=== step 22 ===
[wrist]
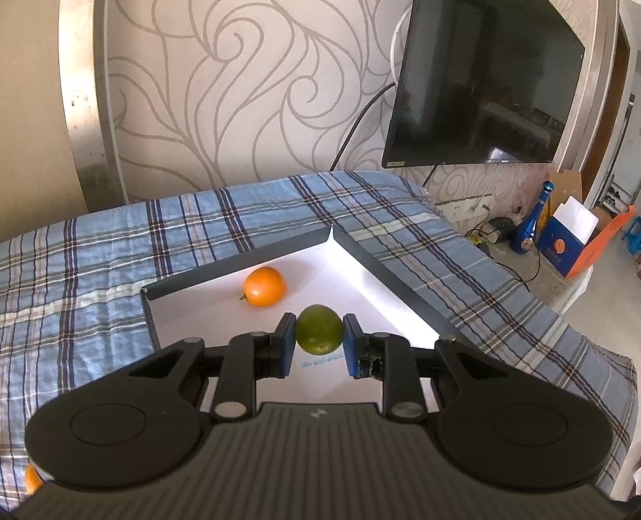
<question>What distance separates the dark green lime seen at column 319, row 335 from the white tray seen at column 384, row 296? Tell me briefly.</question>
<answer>Straight line: 4.3 in.</answer>
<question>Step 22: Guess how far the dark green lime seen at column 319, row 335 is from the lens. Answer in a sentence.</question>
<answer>I'd estimate 5.4 in.</answer>
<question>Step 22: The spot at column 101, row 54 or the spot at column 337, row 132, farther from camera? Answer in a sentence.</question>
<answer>The spot at column 337, row 132, it's more distant.</answer>
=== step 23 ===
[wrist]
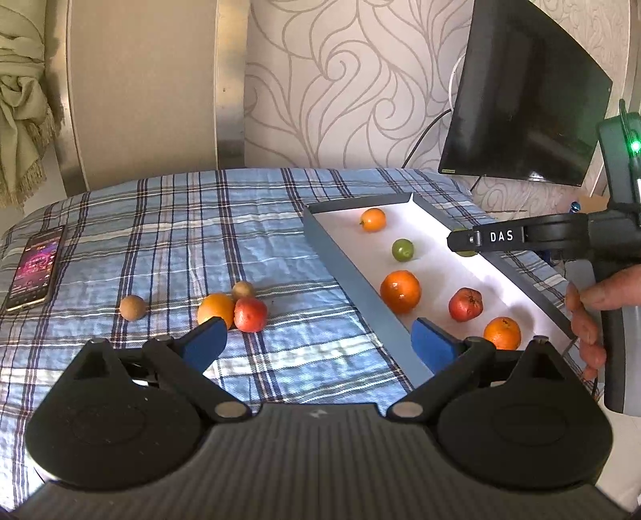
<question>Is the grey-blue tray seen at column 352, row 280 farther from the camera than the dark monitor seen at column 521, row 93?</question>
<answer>no</answer>
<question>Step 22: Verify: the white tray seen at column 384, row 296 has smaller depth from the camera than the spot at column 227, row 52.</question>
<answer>yes</answer>
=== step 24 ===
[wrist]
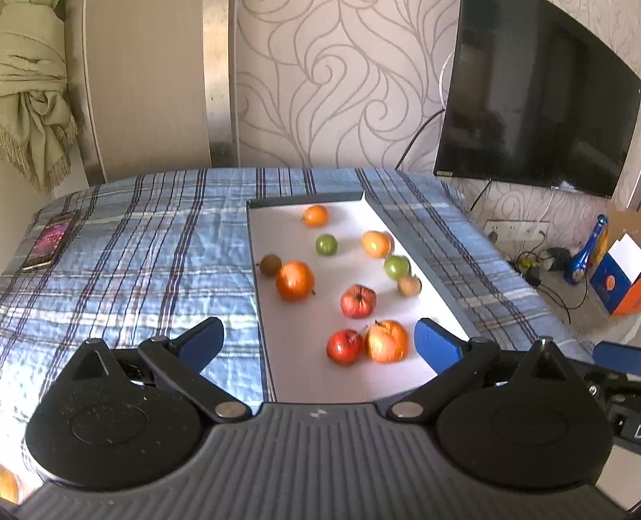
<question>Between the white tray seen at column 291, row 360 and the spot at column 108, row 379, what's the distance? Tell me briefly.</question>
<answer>Somewhere around 7.8 in.</answer>
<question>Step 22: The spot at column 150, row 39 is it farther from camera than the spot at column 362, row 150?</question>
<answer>no</answer>
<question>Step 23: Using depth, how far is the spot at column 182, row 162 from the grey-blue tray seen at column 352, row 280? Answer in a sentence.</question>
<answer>My estimate is 16.6 in.</answer>
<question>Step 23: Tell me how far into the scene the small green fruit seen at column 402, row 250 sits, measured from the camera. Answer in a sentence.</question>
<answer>It's 13.0 in away.</answer>
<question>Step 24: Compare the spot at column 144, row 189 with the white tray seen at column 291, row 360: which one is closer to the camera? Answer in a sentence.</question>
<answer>The white tray seen at column 291, row 360 is closer to the camera.</answer>
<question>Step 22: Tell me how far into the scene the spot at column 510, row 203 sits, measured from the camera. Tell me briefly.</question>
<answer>Looks like 43.0 in.</answer>
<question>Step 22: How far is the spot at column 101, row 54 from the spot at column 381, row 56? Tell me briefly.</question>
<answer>Roughly 18.6 in.</answer>
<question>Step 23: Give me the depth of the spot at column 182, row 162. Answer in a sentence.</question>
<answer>It's roughly 20.0 in from the lens.</answer>
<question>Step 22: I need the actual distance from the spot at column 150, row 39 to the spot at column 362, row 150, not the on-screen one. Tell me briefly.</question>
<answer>Estimated: 17.7 in.</answer>
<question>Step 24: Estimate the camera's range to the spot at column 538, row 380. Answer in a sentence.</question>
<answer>Its depth is about 2.3 in.</answer>
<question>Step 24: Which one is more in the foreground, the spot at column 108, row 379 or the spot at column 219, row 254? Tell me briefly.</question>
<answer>The spot at column 108, row 379.</answer>
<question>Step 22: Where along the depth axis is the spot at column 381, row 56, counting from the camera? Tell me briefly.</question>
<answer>Roughly 18.4 in.</answer>
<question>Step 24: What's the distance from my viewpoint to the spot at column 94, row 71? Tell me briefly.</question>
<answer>Around 16.3 in.</answer>
